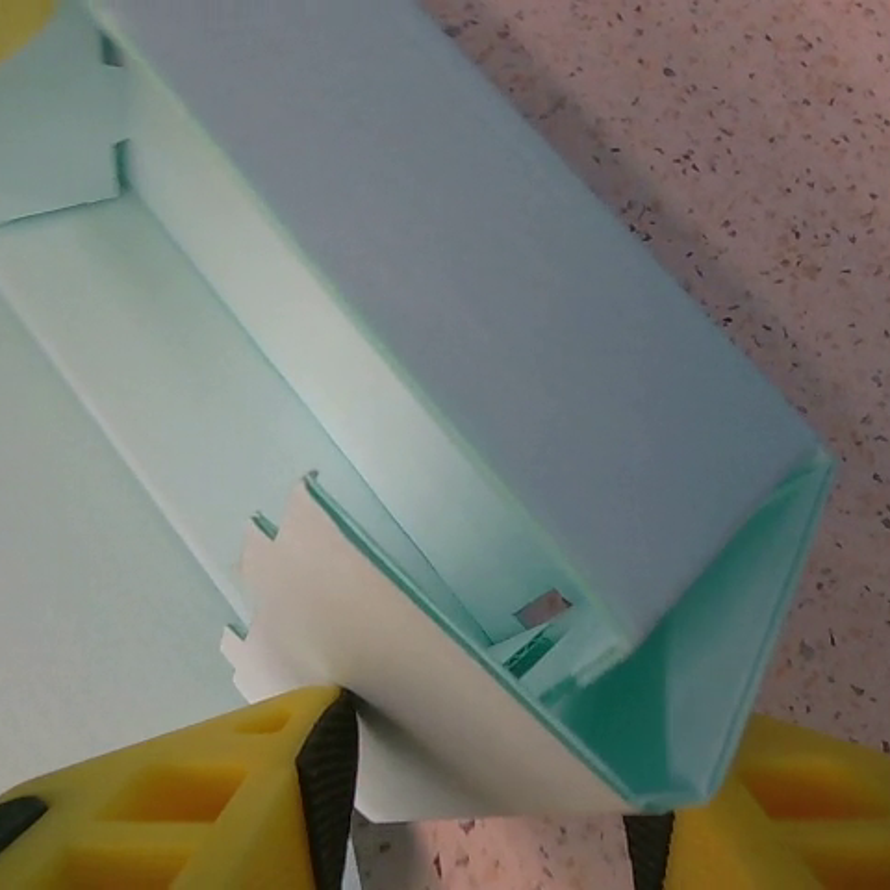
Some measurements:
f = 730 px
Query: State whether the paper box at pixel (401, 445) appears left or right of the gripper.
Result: left
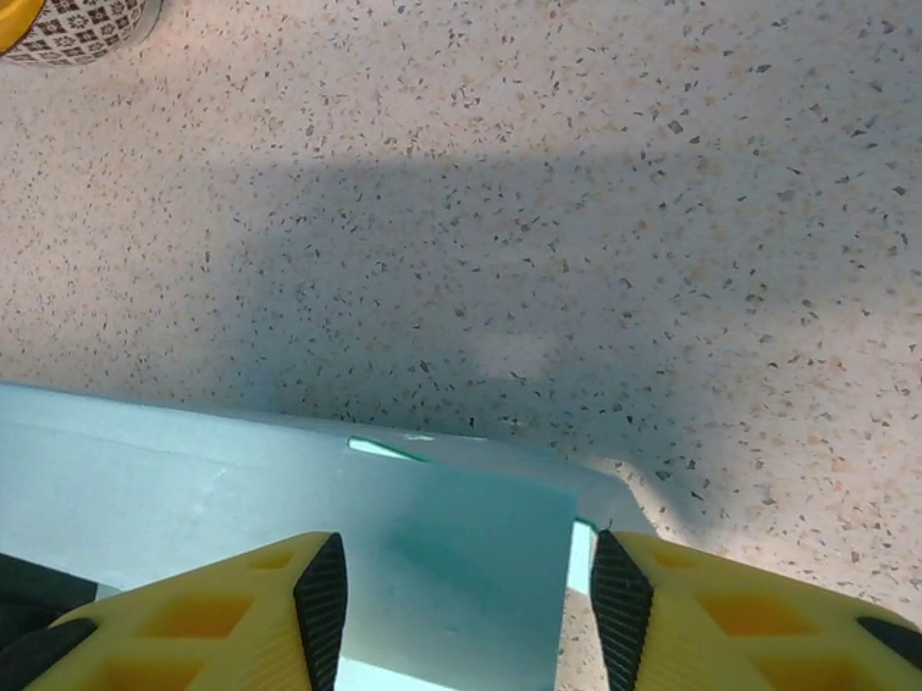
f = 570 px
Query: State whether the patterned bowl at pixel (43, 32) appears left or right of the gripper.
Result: left
